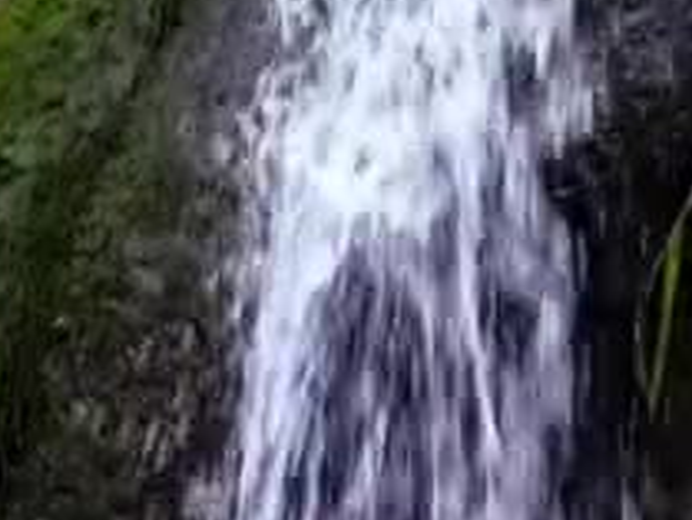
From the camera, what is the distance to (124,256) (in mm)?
2807

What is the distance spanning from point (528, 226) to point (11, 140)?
0.80m

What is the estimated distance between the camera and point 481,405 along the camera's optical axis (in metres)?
2.91

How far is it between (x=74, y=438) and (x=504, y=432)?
653 millimetres

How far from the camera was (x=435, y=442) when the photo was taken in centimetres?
290

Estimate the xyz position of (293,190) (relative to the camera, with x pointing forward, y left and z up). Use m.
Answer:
(2.97, 0.08, 0.11)

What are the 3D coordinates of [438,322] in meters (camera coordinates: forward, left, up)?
(2.96, -0.14, -0.10)

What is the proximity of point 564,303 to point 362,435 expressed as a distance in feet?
1.20

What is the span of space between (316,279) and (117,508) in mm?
481

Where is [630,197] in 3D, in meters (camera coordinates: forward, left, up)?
(2.88, -0.42, 0.09)

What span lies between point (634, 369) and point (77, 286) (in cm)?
83

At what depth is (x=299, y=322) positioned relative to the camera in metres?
2.91

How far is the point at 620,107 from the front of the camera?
9.54 feet

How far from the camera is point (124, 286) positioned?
2795 mm

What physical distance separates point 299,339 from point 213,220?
22cm

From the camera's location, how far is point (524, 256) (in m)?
2.95

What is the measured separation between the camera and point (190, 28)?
9.80 feet

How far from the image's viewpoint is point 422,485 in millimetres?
2890
